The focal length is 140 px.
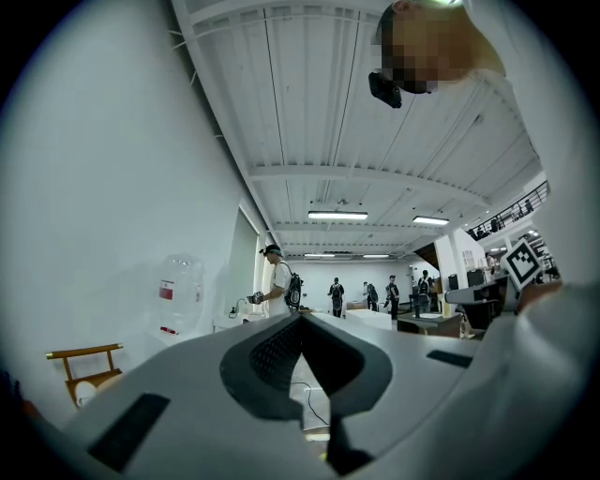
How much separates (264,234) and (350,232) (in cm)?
247.9

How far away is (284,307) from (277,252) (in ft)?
2.388

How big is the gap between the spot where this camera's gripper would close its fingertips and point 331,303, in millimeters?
4952

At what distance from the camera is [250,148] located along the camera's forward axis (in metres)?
1.707

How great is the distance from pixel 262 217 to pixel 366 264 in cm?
380.3

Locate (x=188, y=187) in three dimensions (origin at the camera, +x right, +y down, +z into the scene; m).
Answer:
(-0.940, -0.471, 1.015)

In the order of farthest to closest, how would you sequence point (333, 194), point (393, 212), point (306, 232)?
point (306, 232)
point (393, 212)
point (333, 194)

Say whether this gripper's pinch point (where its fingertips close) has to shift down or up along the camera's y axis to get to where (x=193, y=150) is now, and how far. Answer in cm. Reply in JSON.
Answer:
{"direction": "up", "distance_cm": 89.2}

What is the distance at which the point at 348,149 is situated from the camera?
1696mm

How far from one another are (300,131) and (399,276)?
5.352 meters

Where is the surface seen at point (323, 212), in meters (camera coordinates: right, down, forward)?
(0.517, -0.569, 2.655)

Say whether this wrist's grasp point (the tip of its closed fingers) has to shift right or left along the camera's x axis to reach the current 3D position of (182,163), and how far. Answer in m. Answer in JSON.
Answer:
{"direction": "left", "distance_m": 0.953}

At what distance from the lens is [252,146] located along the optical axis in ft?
5.514

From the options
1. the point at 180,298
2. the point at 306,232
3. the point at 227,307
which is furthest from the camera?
the point at 306,232

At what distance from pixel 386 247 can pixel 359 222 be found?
1.822 metres

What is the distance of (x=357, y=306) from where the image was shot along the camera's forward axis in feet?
14.049

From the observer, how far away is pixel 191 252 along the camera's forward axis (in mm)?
1084

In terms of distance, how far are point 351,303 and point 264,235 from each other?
353.3 centimetres

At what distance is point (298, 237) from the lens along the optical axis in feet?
14.480

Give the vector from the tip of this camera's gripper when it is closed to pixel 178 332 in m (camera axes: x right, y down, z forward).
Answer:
(-0.676, 0.459, 0.467)

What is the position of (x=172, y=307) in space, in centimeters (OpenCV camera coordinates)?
(-68.7, 36.5, 58.6)

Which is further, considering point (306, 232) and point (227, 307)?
point (306, 232)

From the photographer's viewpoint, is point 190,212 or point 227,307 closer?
point 190,212

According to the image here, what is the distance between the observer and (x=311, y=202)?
2.891 m

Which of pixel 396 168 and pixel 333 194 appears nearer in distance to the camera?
pixel 396 168

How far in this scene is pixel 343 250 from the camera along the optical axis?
4.595 meters

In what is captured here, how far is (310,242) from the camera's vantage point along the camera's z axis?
4736 mm
